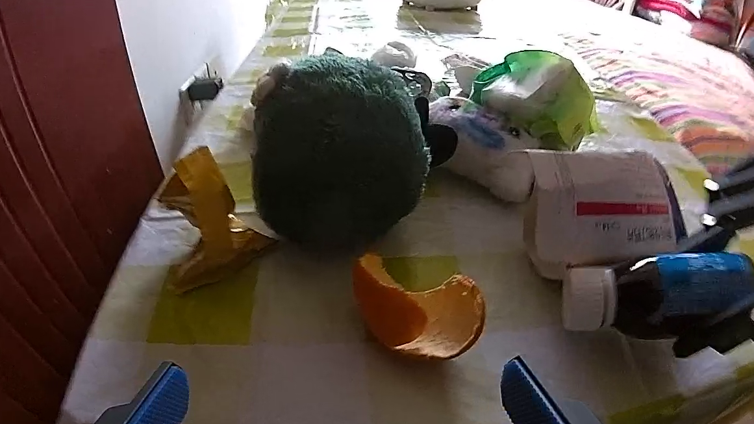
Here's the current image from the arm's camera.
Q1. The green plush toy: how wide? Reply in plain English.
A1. Roughly 0.087 m.

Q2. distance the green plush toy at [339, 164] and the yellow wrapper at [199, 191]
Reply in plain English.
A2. About 0.067 m, straight-line.

